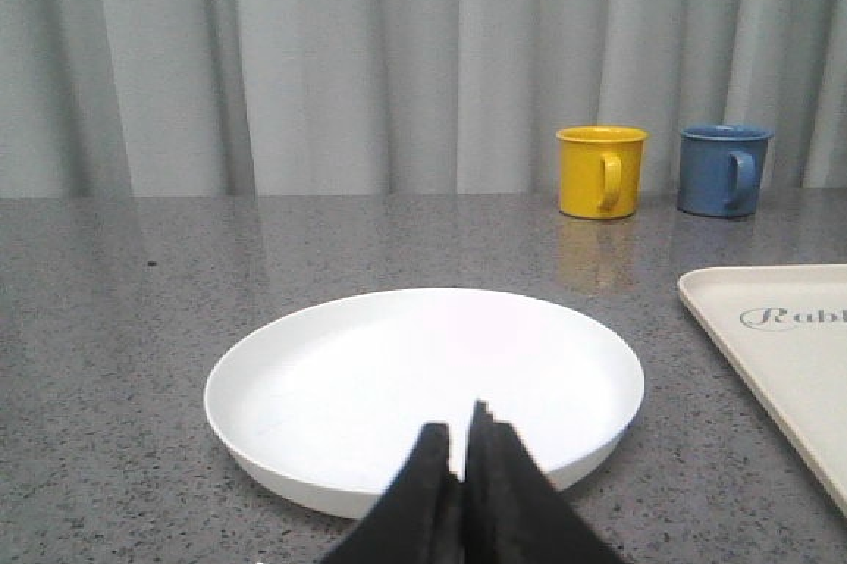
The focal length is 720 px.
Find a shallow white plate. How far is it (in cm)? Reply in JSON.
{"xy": [367, 379], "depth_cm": 34.6}
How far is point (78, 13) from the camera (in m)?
0.66
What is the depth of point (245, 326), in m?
0.41
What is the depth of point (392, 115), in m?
0.70
